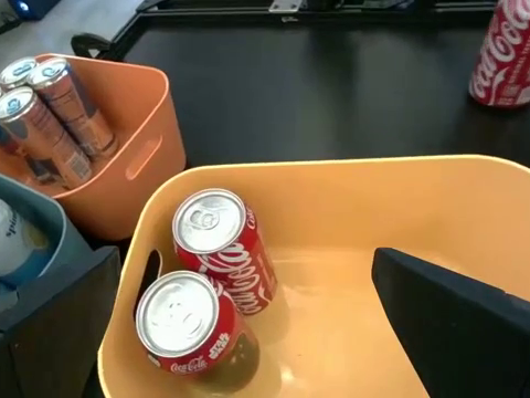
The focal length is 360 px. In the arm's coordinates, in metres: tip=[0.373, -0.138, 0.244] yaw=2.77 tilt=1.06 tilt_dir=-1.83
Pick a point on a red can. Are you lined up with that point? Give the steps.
Red can: pixel (523, 43)
Spot straight below the gripper: below the image
Offset right in the image: about 0.261 m
Offset up in the image: about 0.271 m
Image right, in the arm's axes = (cos(yaw), sin(yaw)) = (cos(2.77), sin(2.77)) = (-0.932, 0.363)
Image up, in the arm's axes = (-sin(yaw), cos(yaw)) = (-0.363, -0.932)
Move = offset right * image right + offset up * image up = 0.261 * (-0.932, 0.363) + 0.271 * (-0.363, -0.932) = (-0.342, -0.158) m
New position = tip + move = (0.373, -0.138) + (-0.342, -0.158) = (0.031, -0.296) m
Distance to move = sqrt((-0.342)^2 + (-0.158)^2) = 0.377 m
Lined up (within 0.02 m)? 0.377 >= 0.02, so no
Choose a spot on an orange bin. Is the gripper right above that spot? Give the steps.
Orange bin: pixel (128, 87)
Spot straight below the gripper: below the image
Offset right in the image: about -0.142 m
Offset up in the image: about 0.332 m
Image right, in the arm's axes = (cos(yaw), sin(yaw)) = (cos(2.77), sin(2.77)) = (-0.932, 0.363)
Image up, in the arm's axes = (-sin(yaw), cos(yaw)) = (-0.363, -0.932)
Move = offset right * image right + offset up * image up = -0.142 * (-0.932, 0.363) + 0.332 * (-0.363, -0.932) = (0.012, -0.361) m
New position = tip + move = (0.373, -0.138) + (0.012, -0.361) = (0.385, -0.499) m
Distance to move = sqrt(0.012^2 + (-0.361)^2) = 0.361 m
Lined up (within 0.02 m)? 0.361 >= 0.02, so no
